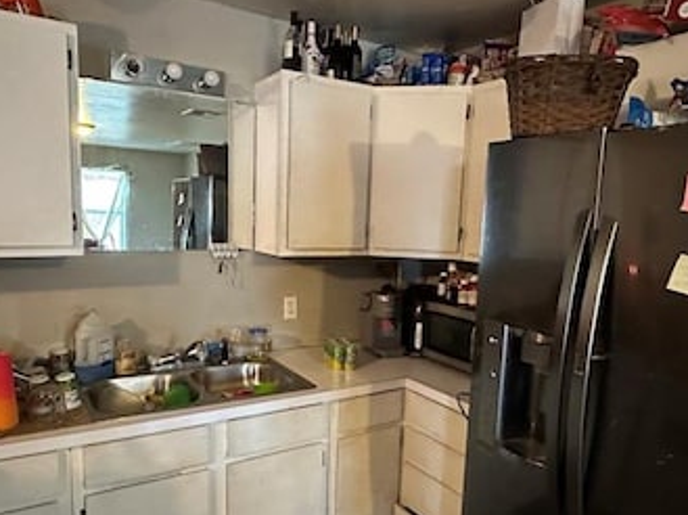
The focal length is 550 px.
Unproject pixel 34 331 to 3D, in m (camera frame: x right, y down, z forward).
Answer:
(-1.13, 0.28, 2.01)

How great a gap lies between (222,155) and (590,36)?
1.44 meters

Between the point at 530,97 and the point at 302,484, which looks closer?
the point at 530,97

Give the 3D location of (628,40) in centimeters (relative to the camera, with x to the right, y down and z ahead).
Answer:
(90, -67, 174)

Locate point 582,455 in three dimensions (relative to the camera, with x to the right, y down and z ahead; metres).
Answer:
(0.53, 0.44, 1.17)

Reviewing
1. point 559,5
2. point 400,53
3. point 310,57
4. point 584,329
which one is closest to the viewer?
point 584,329

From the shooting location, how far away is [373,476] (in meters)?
2.22

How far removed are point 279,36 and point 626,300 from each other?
185cm

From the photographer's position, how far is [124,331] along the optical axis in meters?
2.19

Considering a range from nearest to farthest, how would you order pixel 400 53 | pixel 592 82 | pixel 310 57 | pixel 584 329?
pixel 584 329 < pixel 592 82 < pixel 310 57 < pixel 400 53

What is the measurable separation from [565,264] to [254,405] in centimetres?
117

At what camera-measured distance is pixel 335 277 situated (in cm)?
266

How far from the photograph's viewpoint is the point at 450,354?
7.86ft

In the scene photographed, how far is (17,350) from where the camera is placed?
1984 millimetres

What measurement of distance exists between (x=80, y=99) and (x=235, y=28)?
0.74 metres

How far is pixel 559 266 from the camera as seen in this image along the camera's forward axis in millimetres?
1303

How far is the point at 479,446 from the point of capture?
1.52 meters

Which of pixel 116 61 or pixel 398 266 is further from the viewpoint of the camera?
pixel 398 266

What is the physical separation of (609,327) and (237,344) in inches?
63.9

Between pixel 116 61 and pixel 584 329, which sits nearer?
pixel 584 329

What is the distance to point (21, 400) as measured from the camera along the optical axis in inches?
68.2

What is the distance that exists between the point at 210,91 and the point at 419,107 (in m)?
0.82

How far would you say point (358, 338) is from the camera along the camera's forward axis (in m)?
2.75
